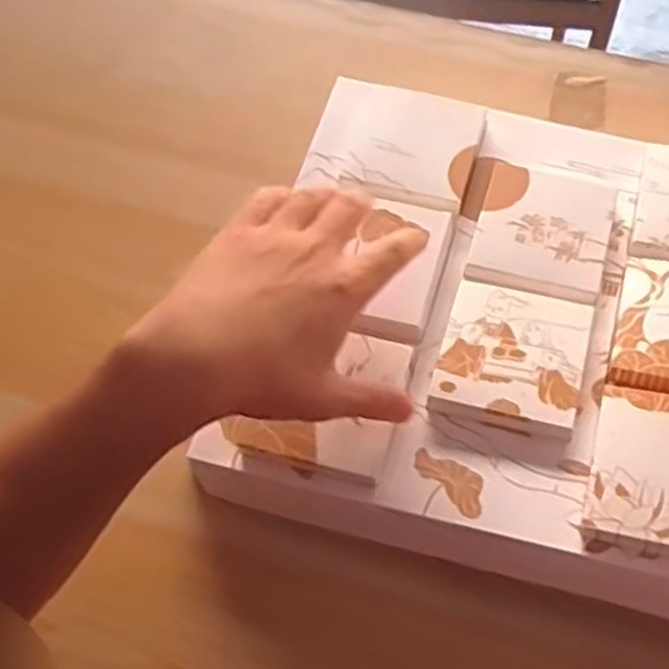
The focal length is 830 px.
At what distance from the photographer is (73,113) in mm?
645

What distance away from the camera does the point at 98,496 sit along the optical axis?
0.428m

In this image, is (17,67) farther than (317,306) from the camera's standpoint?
Yes

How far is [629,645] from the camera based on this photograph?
46.6cm

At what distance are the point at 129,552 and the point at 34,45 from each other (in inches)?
15.80

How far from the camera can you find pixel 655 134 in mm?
623

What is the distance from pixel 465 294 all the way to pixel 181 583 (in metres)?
0.243

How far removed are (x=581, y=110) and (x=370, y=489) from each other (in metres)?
0.354

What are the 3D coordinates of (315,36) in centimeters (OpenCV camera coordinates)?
(-1.6, -24.7, 68.0)

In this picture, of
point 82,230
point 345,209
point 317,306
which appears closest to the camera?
point 317,306

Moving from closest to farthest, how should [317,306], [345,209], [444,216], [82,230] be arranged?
[317,306] < [345,209] < [444,216] < [82,230]

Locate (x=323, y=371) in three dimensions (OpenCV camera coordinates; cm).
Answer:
(-0.5, 1.8, 42.1)

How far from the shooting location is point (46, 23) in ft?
2.185

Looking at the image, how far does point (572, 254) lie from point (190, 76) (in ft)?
1.130

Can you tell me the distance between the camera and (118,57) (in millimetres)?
665

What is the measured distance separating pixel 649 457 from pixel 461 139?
25.9cm

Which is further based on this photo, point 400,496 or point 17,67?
point 17,67

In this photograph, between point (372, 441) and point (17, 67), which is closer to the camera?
point (372, 441)

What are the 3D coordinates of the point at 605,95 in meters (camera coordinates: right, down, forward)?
(0.216, -0.191, 0.639)

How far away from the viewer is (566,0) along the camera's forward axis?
1.179 m

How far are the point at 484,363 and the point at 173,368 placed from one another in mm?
196

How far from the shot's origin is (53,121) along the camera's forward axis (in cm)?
64.1

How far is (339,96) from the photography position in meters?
0.600
